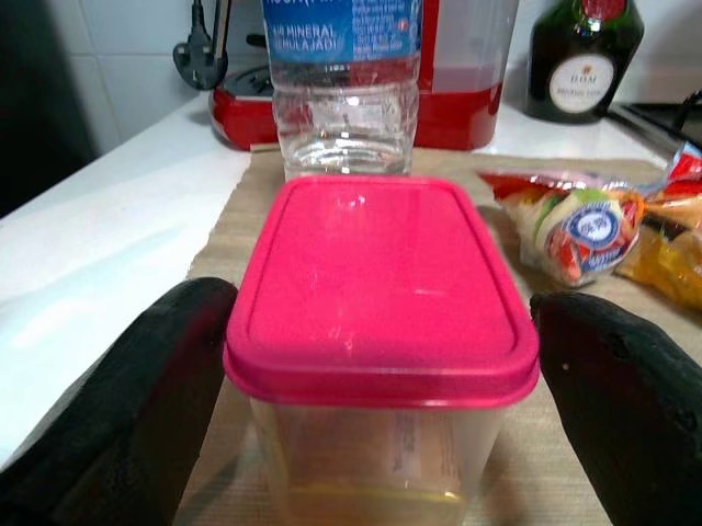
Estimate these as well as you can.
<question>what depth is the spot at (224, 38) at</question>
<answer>The depth is 360 mm.</answer>
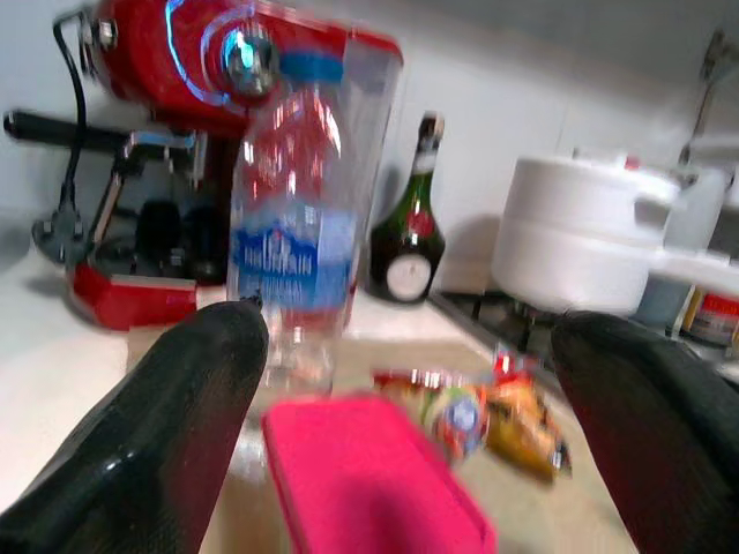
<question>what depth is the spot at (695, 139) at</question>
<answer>The depth is 864 mm.</answer>
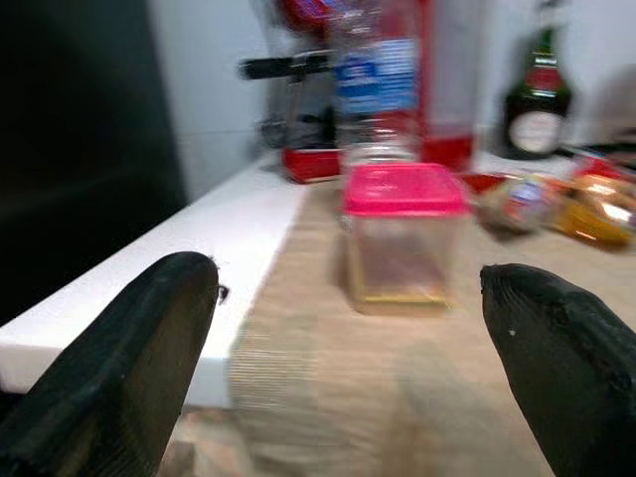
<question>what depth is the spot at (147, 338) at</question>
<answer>The depth is 63 mm.</answer>
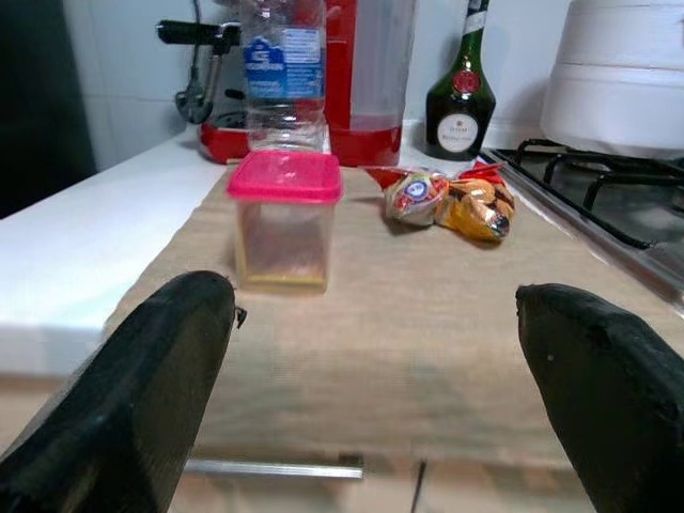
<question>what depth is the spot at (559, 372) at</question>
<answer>The depth is 84 mm.</answer>
